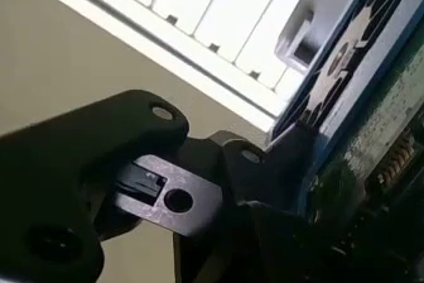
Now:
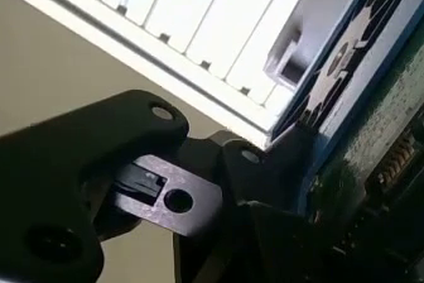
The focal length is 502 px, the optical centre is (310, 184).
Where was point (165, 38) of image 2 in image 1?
[173, 20]
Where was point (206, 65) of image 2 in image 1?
[215, 47]
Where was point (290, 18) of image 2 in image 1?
out of view
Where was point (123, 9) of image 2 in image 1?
out of view
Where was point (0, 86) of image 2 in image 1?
[0, 81]
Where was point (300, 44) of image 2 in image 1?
[313, 25]
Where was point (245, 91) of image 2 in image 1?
[255, 75]
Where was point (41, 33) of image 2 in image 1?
[42, 27]
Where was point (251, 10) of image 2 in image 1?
out of view
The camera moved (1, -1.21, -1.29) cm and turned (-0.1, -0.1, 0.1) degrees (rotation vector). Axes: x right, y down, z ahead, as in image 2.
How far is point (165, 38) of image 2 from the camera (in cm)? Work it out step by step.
In image 1: (173, 20)
Lens distortion: small
With the camera's turn undone = (173, 20) rotated by (0.1, 0.1, -0.1) degrees = (174, 19)
Shift in y = 19 − 38 = -19 px
Pixels from centre = 19 − 184 = -165 px
Depth = (focal length × move down − pixels from centre × move ahead) ÷ shift = (502 × (-1.21) − (-165) × (-1.29)) ÷ (-19) = (-607.42 − 212.85) ÷ (-19) = -820.27 ÷ (-19) = 43.2 cm
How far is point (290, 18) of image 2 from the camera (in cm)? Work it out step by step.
In image 1: out of view, so can't triangulate
Depth by eye ≈ 40.4 cm
